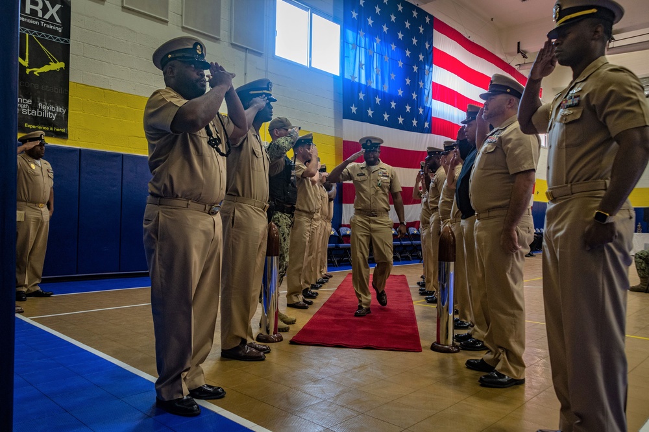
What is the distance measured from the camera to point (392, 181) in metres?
5.23

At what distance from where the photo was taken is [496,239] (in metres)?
2.88

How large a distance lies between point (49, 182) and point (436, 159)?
5.19 metres

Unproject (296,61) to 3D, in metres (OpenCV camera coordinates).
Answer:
(-0.60, -3.28, 9.91)

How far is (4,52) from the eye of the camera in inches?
49.4

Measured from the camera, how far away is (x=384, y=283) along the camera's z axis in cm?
522

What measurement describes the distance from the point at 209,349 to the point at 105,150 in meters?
5.58

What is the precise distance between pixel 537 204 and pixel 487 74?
20.7ft

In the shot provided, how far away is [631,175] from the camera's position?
1.65 metres

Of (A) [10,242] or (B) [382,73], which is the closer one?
(A) [10,242]

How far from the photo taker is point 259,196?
131 inches

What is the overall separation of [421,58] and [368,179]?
8665mm

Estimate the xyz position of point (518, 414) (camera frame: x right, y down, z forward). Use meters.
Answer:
(0.97, 0.99, 2.32)

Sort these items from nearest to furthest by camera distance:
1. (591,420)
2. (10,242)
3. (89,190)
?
(10,242) → (591,420) → (89,190)

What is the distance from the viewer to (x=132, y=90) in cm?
752

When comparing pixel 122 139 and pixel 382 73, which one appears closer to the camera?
pixel 122 139

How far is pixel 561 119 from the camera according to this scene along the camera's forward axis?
75.2 inches

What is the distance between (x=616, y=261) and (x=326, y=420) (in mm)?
1427

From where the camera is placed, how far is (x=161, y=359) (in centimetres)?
238

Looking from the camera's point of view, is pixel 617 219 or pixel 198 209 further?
pixel 198 209

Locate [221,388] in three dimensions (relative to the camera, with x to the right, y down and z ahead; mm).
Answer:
(-562, 945, 2545)

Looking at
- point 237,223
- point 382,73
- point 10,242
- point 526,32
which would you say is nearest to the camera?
point 10,242

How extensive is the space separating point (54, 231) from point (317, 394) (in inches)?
226
